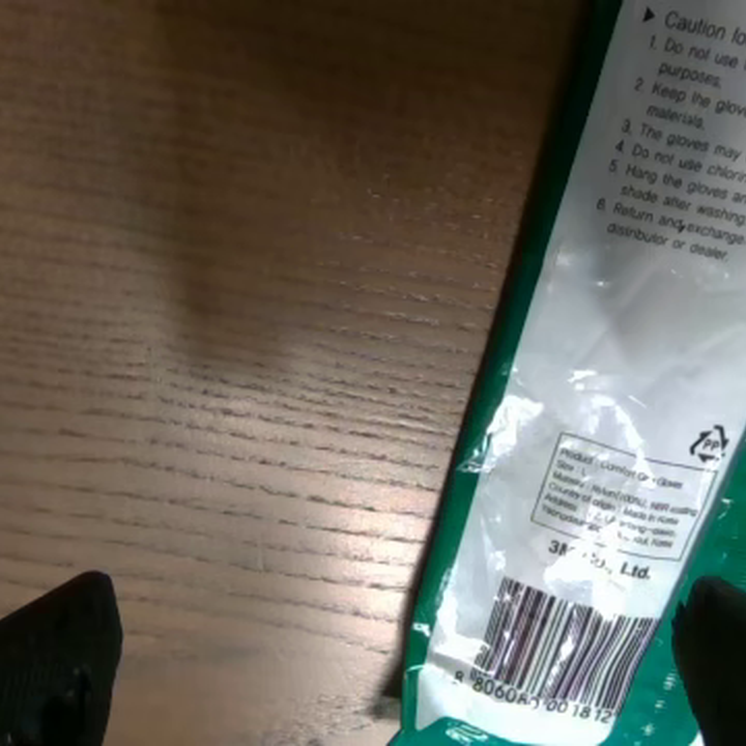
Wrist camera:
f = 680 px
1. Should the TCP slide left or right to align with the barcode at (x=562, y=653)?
right
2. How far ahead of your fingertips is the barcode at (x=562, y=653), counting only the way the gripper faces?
0.042 metres
